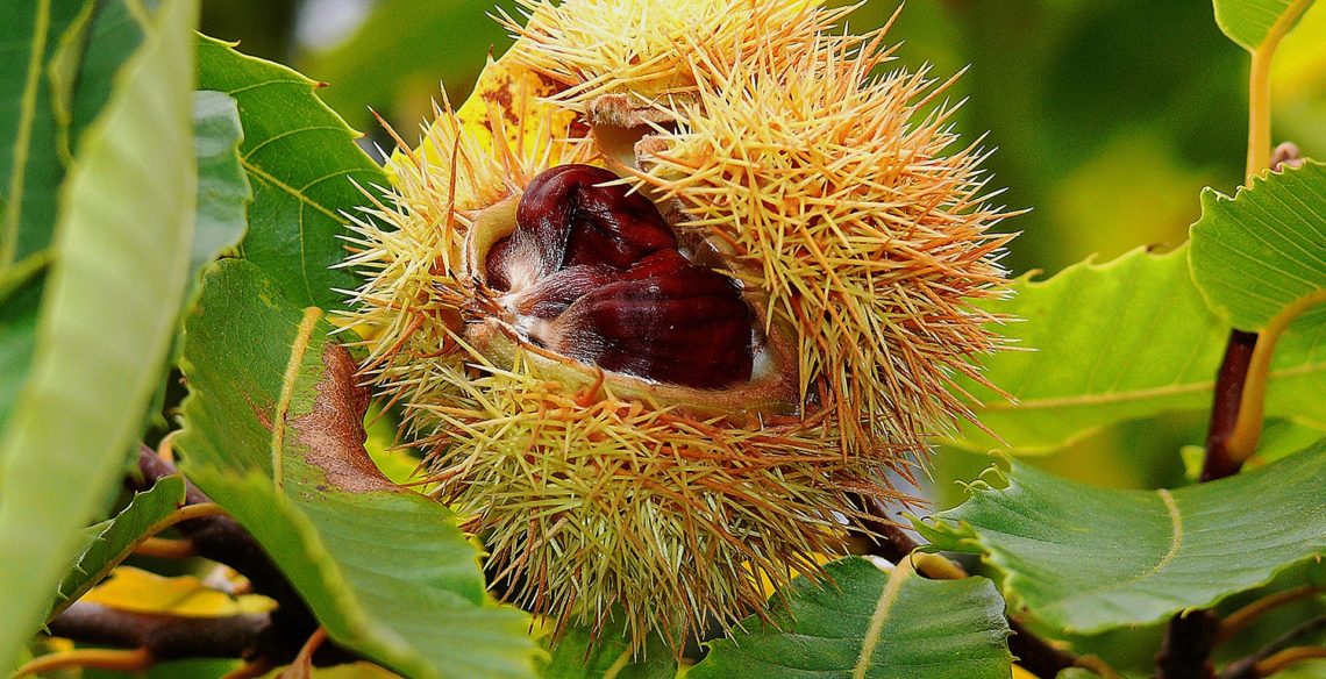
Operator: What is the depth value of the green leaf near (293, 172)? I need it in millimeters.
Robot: About 243 mm
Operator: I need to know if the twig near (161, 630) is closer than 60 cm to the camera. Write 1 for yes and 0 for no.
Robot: 1
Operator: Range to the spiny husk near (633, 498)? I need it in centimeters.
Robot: About 20.2 cm
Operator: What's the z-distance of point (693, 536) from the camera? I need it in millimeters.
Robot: About 203 mm
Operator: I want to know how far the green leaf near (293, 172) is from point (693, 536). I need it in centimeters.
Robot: About 8.1 cm
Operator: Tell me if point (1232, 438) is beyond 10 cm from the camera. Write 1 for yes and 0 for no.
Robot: 1
